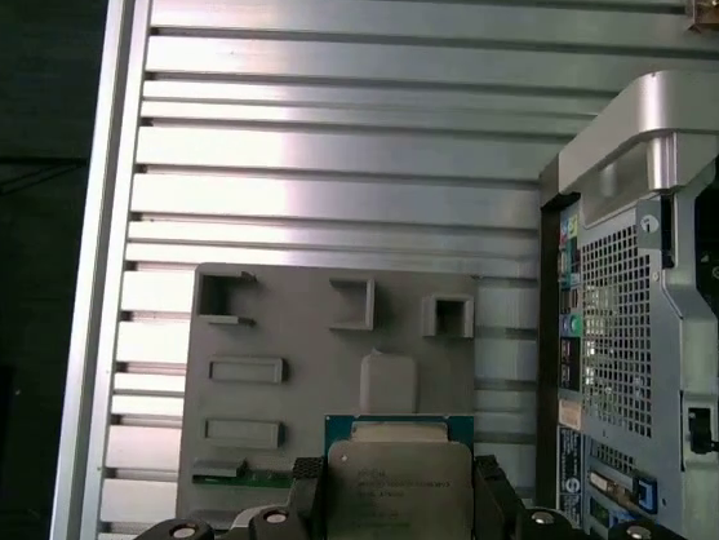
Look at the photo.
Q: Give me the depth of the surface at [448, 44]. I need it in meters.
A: 0.429 m
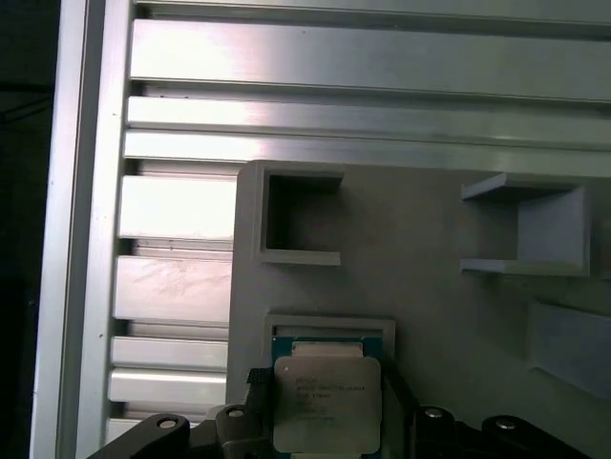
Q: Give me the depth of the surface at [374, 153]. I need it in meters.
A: 0.189 m
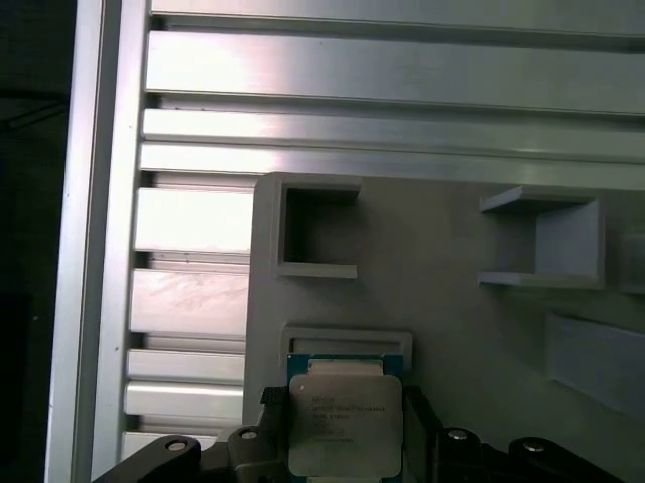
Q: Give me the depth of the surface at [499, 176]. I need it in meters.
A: 0.198 m
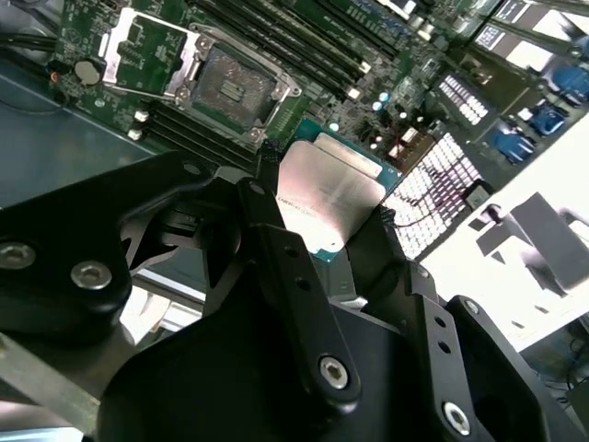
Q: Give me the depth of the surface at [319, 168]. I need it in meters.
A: 0.137 m
